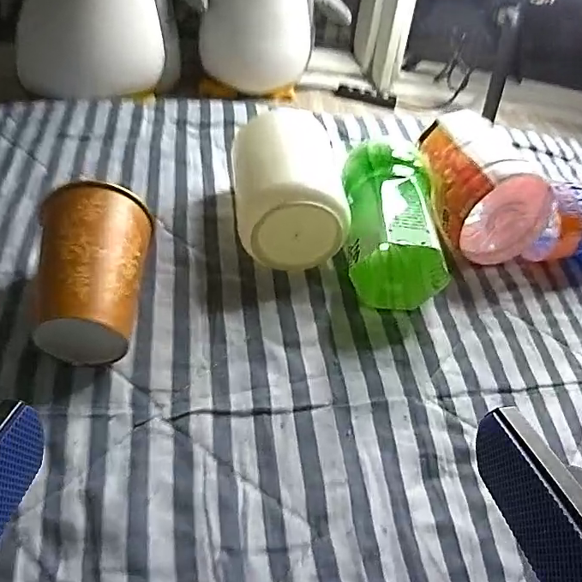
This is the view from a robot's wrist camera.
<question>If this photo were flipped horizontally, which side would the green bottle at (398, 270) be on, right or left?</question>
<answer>Left</answer>
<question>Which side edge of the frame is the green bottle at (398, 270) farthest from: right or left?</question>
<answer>Left</answer>
